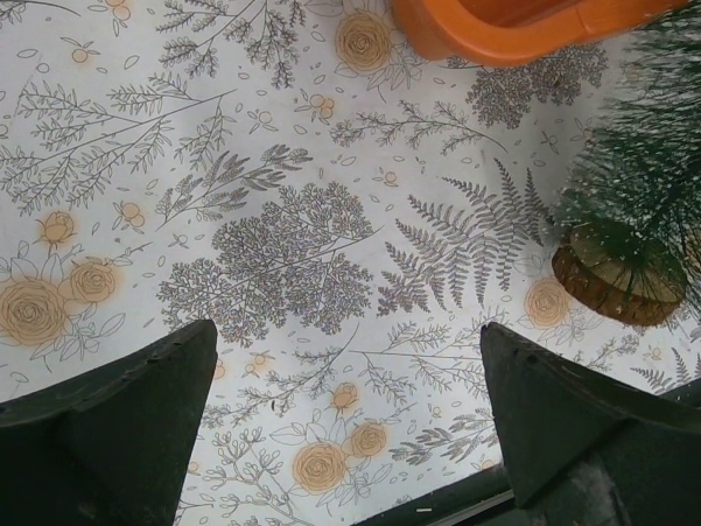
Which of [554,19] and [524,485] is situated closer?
[524,485]

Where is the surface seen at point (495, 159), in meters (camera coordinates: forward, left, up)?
(0.338, -0.107, 0.077)

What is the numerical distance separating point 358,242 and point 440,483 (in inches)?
7.90

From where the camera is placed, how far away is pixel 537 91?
0.340 m

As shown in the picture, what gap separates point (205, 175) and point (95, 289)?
4.06 inches

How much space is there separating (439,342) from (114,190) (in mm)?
247

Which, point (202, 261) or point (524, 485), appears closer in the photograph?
point (524, 485)

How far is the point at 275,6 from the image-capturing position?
11.81 inches

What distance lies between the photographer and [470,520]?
14.26 inches

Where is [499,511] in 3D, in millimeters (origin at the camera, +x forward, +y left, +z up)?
(366, -123, -204)

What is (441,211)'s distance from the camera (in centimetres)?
33.3

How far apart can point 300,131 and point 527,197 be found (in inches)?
6.97

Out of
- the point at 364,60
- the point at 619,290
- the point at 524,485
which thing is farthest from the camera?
the point at 364,60

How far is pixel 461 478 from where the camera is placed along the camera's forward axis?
355 millimetres

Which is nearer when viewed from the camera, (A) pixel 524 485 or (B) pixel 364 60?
(A) pixel 524 485

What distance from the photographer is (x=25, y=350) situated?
28.7 cm

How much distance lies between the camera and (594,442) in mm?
79

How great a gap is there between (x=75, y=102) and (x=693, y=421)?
33.3 centimetres

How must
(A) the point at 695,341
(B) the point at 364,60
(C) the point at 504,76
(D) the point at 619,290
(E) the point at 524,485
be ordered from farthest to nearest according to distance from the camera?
(A) the point at 695,341 → (C) the point at 504,76 → (B) the point at 364,60 → (D) the point at 619,290 → (E) the point at 524,485

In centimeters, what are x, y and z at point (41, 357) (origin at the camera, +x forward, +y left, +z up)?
(29.0, 19.9, -6.1)

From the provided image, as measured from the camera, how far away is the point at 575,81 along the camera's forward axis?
346 millimetres

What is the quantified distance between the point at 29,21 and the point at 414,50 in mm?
242

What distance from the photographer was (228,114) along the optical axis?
11.80 inches
